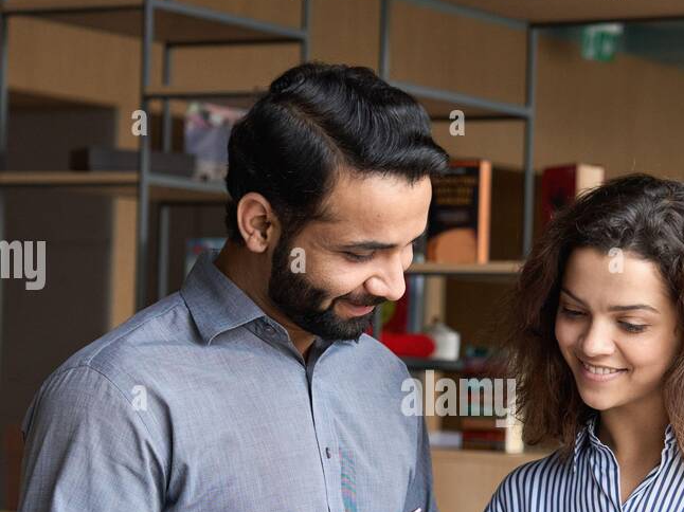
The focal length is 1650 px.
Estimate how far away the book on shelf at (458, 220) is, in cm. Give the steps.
Edges: (460, 160), (457, 268)
True size ≈ 27.1 cm
Size in the image = sqrt((460 - 457)^2 + (268 - 160)^2) = 108 px
Distance = focal length * true size / size in the image = 1650 * 27.1 / 108 = 414.0 cm
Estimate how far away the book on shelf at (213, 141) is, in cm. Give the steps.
Edges: (214, 103), (214, 181)
True size ≈ 23.2 cm
Size in the image = 181 - 103 = 78 px
Distance = focal length * true size / size in the image = 1650 * 23.2 / 78 = 490.8 cm
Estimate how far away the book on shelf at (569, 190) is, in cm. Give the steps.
Edges: (541, 211), (603, 168)
True size ≈ 18.6 cm
Size in the image = sqrt((603 - 541)^2 + (211 - 168)^2) = 75 px
Distance = focal length * true size / size in the image = 1650 * 18.6 / 75 = 409.2 cm
